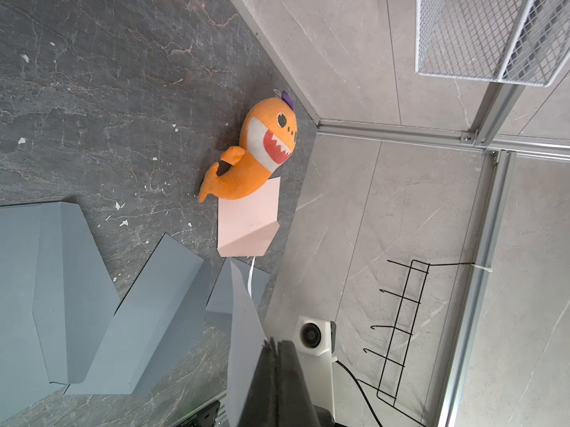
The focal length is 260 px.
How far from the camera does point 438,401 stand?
0.64 m

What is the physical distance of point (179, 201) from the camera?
413 mm

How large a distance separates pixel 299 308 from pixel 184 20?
73.0 centimetres

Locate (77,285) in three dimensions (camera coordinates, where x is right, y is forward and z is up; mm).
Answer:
(-248, 310, -81)

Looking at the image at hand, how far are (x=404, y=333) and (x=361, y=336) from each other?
111 mm

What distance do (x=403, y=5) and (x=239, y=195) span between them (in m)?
0.37

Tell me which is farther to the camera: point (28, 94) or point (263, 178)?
point (263, 178)

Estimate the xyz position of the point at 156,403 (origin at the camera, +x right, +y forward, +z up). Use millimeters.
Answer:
(-229, 467, -316)

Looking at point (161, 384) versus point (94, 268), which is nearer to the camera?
point (94, 268)

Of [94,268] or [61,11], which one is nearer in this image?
[61,11]

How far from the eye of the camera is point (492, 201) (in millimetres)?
638

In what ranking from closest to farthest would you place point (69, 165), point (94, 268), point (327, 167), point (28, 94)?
point (28, 94), point (69, 165), point (94, 268), point (327, 167)

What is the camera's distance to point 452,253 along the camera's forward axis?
26.65 inches

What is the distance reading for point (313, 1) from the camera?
1.381ft

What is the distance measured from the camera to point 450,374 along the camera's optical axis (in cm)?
61.9

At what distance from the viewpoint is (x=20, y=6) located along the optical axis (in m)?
0.22

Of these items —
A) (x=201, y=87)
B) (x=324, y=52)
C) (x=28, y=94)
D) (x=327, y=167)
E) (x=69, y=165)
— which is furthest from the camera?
(x=327, y=167)

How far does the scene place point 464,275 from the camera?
0.66 m

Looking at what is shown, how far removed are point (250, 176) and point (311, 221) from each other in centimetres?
42.2

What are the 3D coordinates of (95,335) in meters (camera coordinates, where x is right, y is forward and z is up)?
(-0.250, 0.342, -0.150)

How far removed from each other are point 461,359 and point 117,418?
2.282 feet

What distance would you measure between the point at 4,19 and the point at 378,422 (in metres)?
0.92

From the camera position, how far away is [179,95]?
371 millimetres
